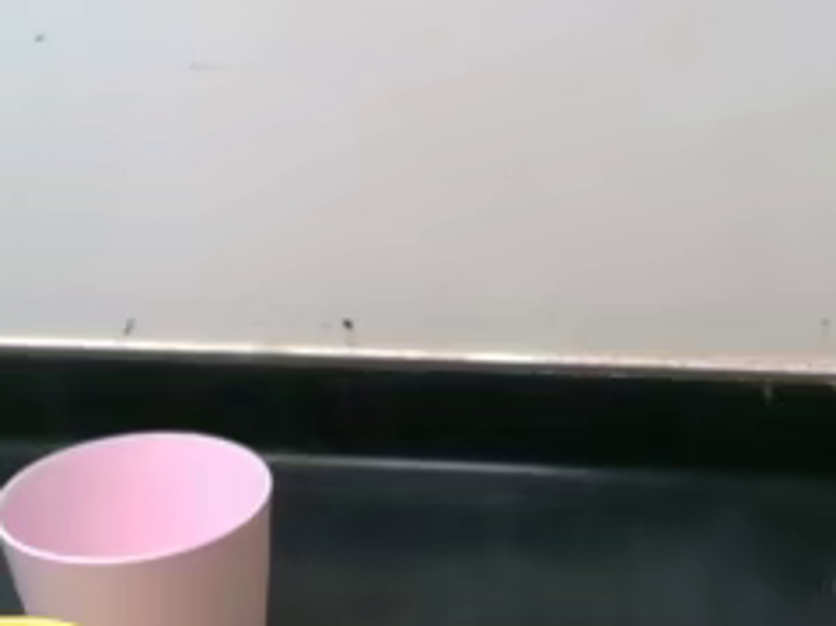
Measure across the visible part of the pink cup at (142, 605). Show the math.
Real size ≈ 6.8 cm
Opposite edges: (22, 605), (267, 605)
Apparent size = 267 - 22 = 245 px
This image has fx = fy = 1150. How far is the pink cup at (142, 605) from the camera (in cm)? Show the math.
Distance = focal length · real size / apparent size = 1150 · 6.8 / 245 = 31.9 cm
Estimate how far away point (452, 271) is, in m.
0.487
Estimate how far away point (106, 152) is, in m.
0.480
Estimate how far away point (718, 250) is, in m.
0.471
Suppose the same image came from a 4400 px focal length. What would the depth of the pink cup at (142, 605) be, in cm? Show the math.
Distance = focal length · real size / apparent size = 4400 · 6.8 / 245 = 122.1 cm
